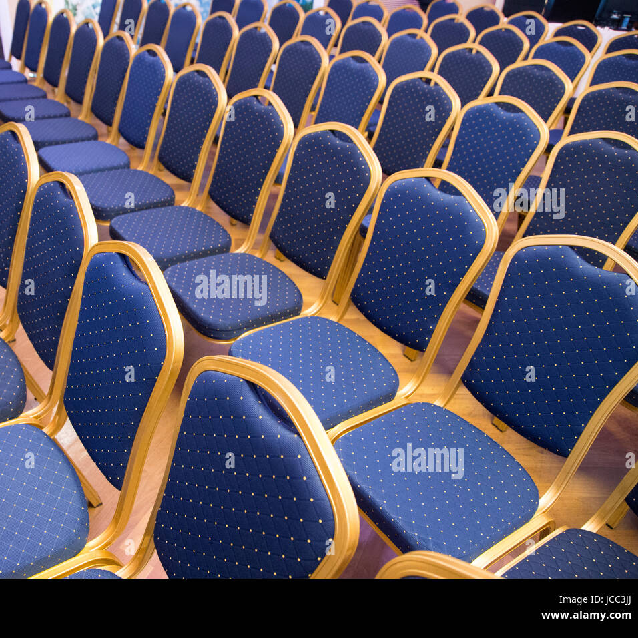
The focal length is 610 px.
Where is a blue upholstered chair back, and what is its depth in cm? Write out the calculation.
Location: (113, 362)
Edges: (111, 484), (120, 254)
Size in the image = √((120 - 111)² + (484 - 254)²) = 230 px
Real size ≈ 42.7 cm
Depth = focal length · real size / size in the image = 610 · 42.7 / 230 = 113.2 cm
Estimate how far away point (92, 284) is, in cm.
118.6
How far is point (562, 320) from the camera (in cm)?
128.4
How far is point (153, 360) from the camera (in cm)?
104.3
